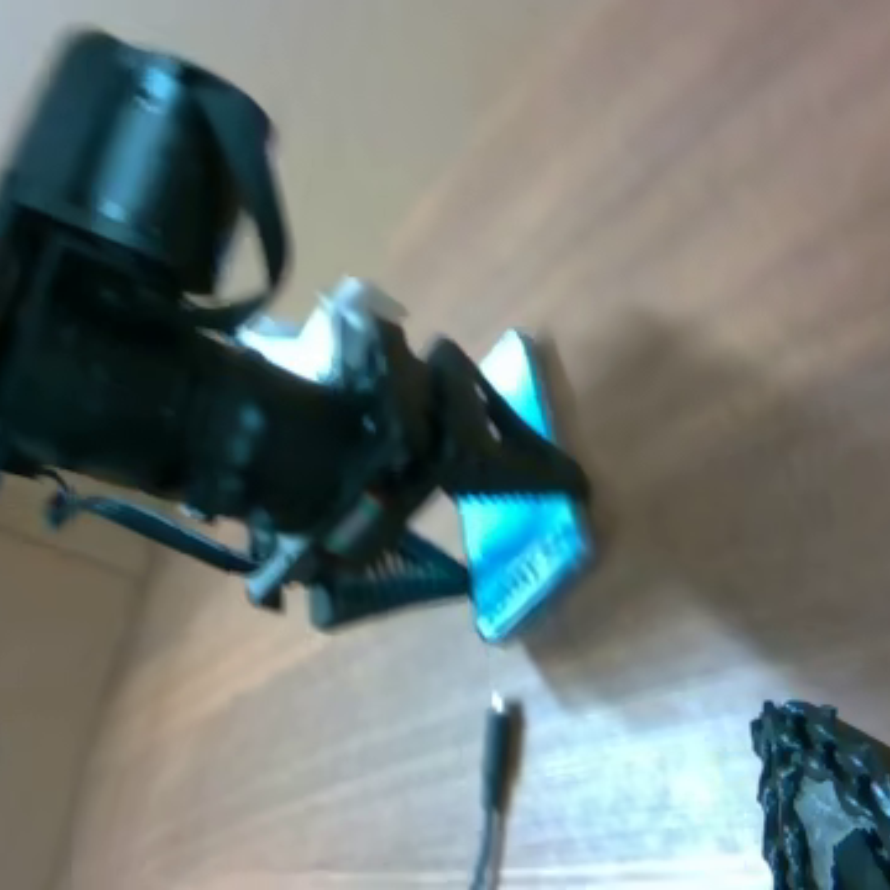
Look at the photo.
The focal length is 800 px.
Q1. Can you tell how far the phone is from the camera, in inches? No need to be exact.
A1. Approximately 13 in

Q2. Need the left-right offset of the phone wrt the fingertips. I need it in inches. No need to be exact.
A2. 2 in right

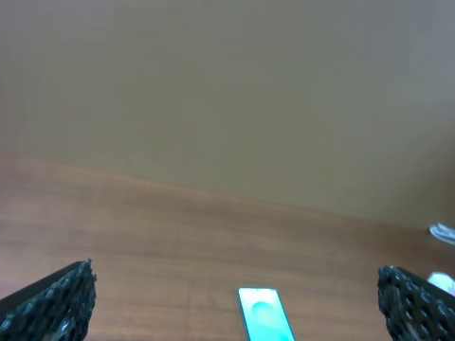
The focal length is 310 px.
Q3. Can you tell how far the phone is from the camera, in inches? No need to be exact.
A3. Approximately 17 in

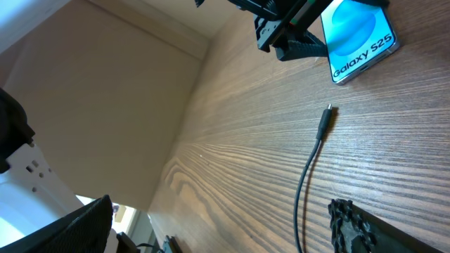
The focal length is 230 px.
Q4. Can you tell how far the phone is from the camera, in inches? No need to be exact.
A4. Approximately 9 in

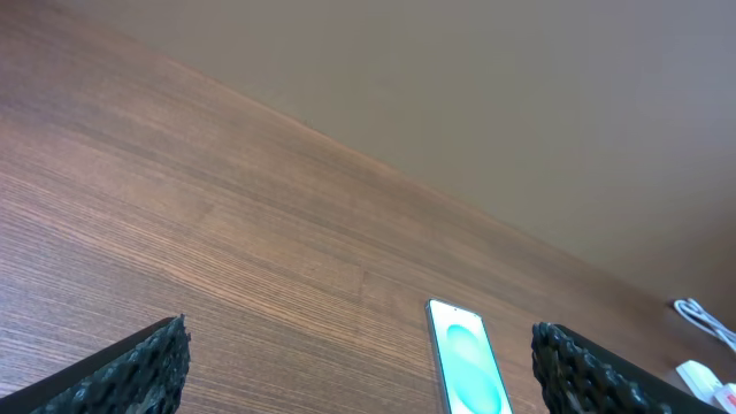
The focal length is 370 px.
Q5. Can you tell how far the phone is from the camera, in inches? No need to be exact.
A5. Approximately 13 in

